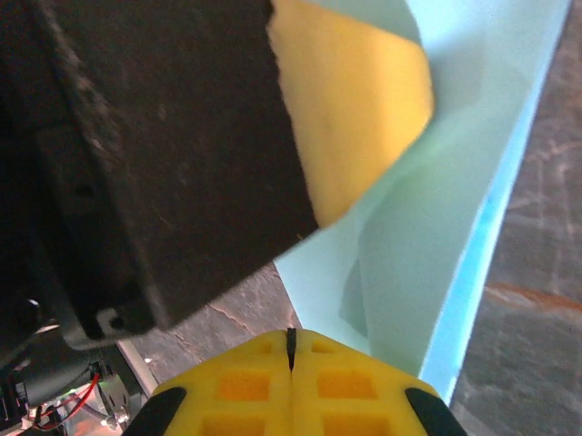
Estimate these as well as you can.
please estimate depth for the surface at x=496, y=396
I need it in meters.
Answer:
0.078
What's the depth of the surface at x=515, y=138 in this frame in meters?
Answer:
0.067
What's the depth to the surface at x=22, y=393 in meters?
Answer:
0.288
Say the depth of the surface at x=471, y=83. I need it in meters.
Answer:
0.070
